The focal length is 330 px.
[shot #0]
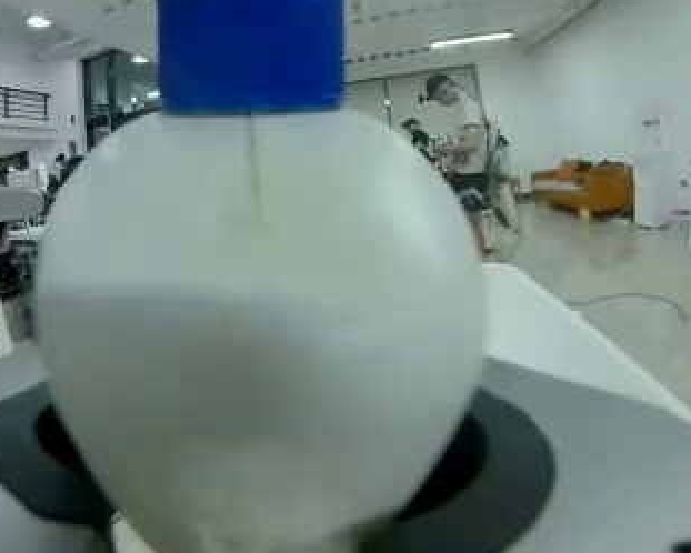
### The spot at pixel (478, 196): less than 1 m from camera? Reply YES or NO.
NO

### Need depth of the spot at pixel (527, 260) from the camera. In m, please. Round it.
3.0 m

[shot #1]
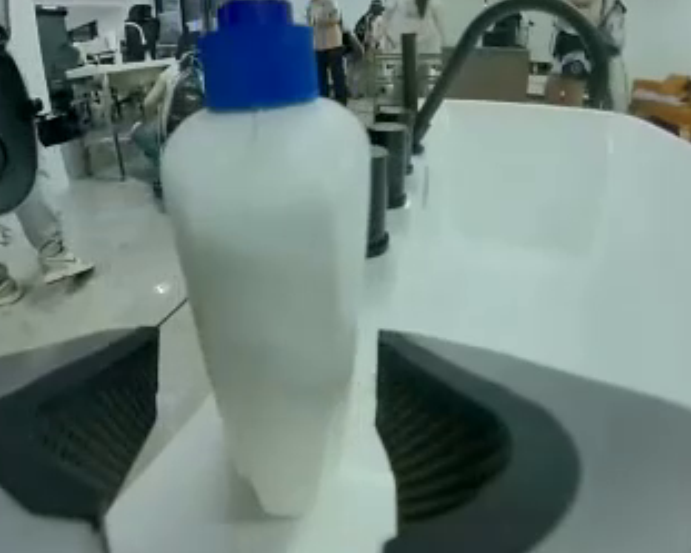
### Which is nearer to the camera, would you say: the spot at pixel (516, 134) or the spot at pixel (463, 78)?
The spot at pixel (516, 134)

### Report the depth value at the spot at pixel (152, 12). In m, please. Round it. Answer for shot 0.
2.2 m

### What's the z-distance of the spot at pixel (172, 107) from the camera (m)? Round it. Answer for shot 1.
1.3 m

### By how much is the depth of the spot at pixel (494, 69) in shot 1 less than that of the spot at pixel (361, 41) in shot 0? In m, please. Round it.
2.8 m

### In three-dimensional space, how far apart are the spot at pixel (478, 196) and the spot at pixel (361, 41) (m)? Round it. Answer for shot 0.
3.5 m

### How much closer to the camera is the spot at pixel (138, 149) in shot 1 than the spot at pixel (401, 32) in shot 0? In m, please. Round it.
2.0 m

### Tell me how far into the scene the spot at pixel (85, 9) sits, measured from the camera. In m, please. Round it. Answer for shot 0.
1.8 m

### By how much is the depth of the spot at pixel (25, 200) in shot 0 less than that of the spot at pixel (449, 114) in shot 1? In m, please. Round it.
0.8 m

